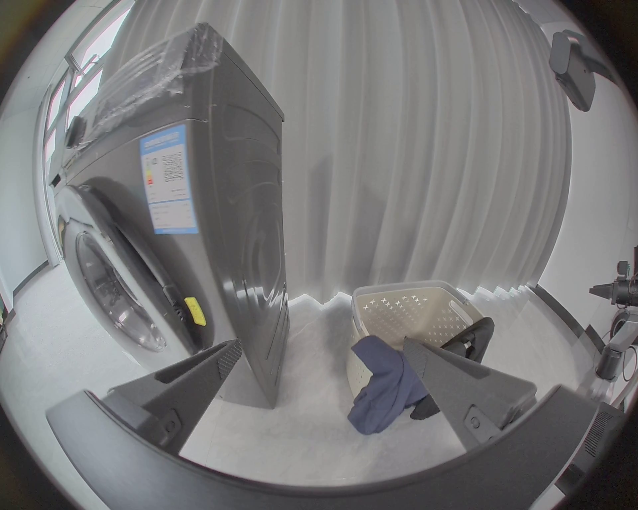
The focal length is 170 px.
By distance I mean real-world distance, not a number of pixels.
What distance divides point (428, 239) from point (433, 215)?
13.0 centimetres

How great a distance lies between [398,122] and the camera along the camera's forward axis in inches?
19.94

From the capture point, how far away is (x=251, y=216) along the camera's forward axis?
285 millimetres

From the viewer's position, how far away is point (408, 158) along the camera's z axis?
0.642 m

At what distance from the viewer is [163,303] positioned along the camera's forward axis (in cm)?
17.0

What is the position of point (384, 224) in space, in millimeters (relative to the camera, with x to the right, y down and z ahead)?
(281, -131, 705)

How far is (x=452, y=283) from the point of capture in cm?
88.8

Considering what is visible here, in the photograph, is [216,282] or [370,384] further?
[370,384]

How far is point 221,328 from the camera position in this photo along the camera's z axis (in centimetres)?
22.9

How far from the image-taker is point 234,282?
22.7 centimetres

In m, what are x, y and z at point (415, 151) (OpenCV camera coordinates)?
(0.412, -0.440, 0.612)

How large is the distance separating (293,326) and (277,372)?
0.970 feet

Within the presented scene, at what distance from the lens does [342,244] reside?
0.830 m

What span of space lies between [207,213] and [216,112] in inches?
4.44

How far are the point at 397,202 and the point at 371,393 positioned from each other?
678mm

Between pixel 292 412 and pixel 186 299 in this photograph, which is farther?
pixel 292 412

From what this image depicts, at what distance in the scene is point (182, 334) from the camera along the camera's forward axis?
0.191 metres

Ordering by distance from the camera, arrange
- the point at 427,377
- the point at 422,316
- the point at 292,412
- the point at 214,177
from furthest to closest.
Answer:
the point at 422,316, the point at 292,412, the point at 214,177, the point at 427,377

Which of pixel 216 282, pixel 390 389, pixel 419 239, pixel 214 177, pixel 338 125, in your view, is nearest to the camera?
pixel 214 177

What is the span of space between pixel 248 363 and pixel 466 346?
50.6 cm

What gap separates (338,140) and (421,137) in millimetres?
367

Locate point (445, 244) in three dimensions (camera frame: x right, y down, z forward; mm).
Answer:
(646, -55, 764)
